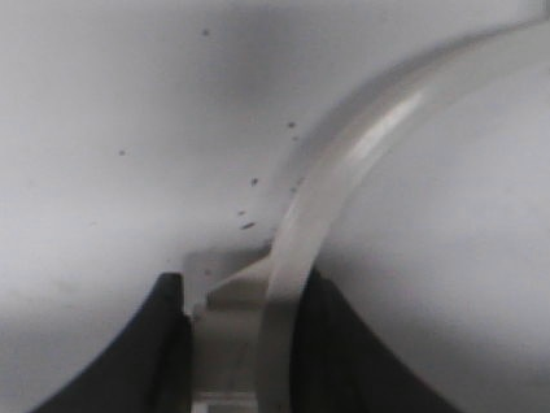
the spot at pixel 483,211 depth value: 5.0 inches.
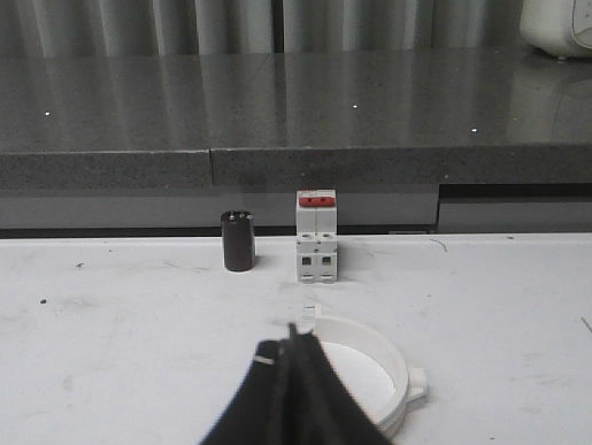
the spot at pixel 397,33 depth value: 45.0 inches.
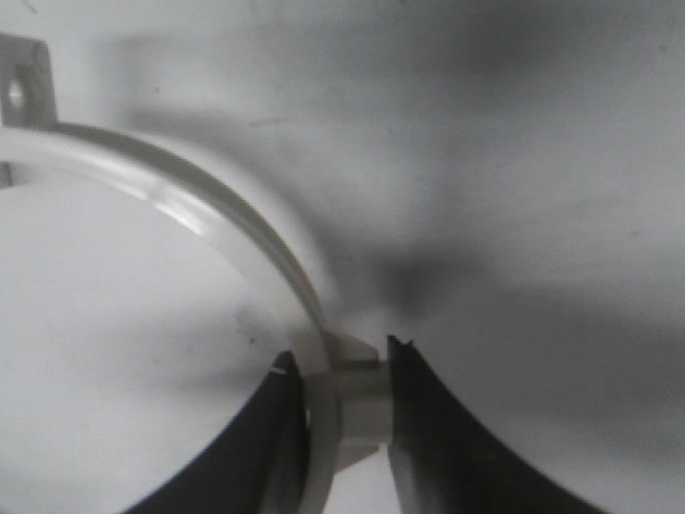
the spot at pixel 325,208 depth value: 5.1 inches.
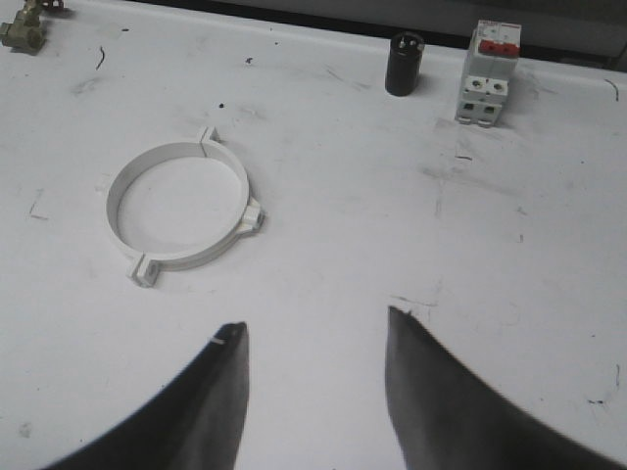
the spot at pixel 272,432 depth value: 12.8 inches.
